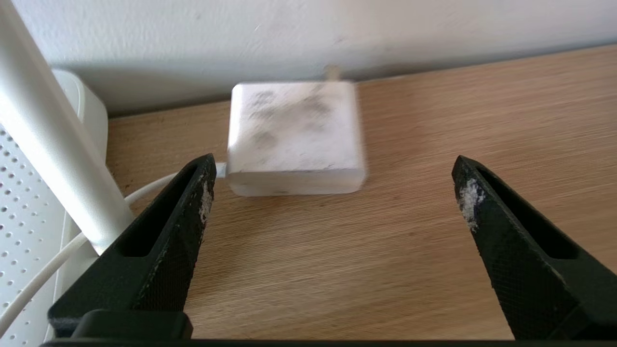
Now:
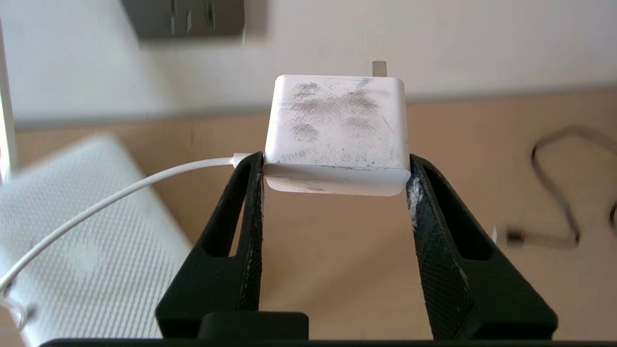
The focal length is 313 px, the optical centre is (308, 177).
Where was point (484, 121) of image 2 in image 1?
out of view
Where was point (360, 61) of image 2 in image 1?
out of view
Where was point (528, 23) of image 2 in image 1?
out of view
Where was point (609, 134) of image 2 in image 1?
out of view
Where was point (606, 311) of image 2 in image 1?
out of view
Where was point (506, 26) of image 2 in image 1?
out of view
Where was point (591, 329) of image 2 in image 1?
out of view
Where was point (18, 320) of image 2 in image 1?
out of view
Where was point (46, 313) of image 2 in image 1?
out of view
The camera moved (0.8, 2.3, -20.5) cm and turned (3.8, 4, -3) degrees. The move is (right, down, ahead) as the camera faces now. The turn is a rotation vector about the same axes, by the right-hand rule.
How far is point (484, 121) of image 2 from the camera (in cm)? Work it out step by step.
Same point in image 1: out of view, so can't triangulate
Estimated depth ~ 45.6 cm
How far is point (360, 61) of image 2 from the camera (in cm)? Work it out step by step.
Same point in image 1: out of view, so can't triangulate
Estimated depth ~ 36.2 cm
